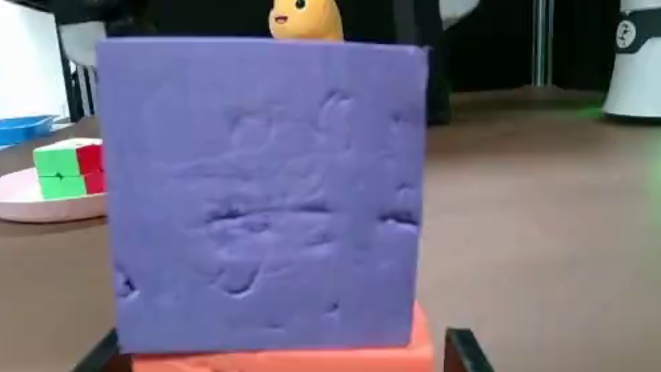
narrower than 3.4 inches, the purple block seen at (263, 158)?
yes
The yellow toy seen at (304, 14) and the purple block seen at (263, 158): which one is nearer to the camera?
the purple block
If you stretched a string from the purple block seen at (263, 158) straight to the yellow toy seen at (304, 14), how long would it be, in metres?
0.732 metres
